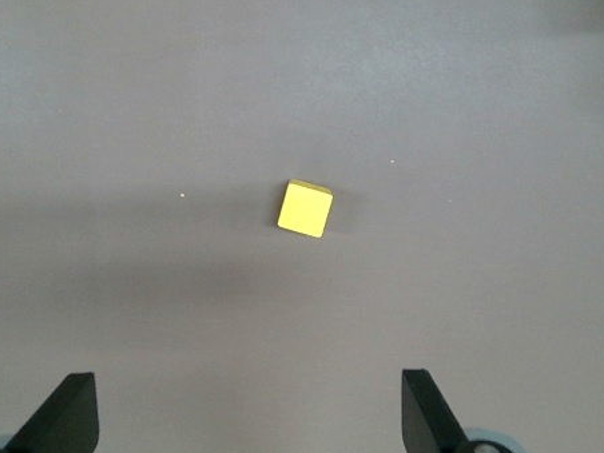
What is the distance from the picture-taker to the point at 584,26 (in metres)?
0.557

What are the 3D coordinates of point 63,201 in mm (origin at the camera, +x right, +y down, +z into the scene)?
(-285, -30, 605)

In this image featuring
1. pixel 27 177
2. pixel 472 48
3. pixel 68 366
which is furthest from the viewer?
pixel 68 366

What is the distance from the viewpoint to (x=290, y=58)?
0.567 meters

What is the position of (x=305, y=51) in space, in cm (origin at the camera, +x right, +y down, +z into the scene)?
(0.4, -19.5, 56.6)

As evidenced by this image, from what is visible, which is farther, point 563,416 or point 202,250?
point 563,416

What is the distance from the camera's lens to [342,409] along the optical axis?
25.94 inches

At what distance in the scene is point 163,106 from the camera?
22.83 inches

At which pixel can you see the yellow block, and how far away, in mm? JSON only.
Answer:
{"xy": [304, 209], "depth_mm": 556}

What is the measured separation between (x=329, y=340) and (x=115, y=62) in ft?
1.353

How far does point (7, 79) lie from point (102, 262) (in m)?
0.240

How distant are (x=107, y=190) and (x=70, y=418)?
1.665 feet

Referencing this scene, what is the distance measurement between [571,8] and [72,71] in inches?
22.01

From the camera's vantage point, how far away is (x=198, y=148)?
23.25 inches

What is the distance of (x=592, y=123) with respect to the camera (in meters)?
0.580

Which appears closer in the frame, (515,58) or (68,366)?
(515,58)

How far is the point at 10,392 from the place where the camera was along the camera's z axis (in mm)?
660

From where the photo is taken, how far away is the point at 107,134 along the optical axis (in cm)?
58.7
